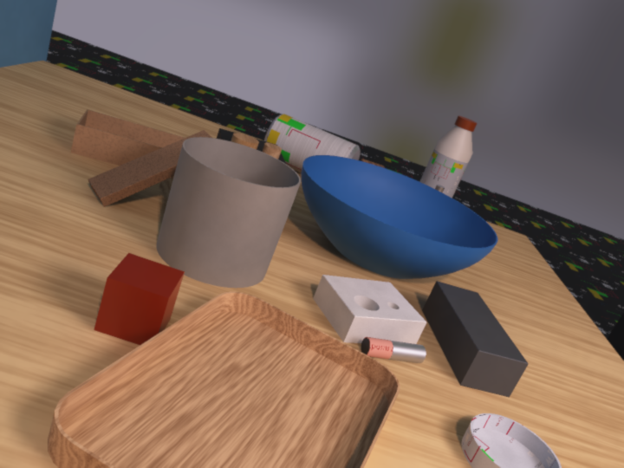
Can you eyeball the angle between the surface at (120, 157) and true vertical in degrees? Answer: 0°
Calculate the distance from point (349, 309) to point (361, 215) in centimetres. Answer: 10.8 cm
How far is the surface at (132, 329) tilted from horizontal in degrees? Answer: 90°
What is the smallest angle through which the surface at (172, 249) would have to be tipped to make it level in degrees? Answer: 89°
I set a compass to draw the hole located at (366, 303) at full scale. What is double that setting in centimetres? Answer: 2.2 cm
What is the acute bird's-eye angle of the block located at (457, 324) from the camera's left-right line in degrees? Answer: 84°
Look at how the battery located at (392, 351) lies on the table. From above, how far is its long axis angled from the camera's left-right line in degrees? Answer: 16°
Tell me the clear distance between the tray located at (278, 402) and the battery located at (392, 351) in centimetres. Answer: 2.5 cm
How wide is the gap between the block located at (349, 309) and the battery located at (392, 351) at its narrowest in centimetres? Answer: 0.7 cm
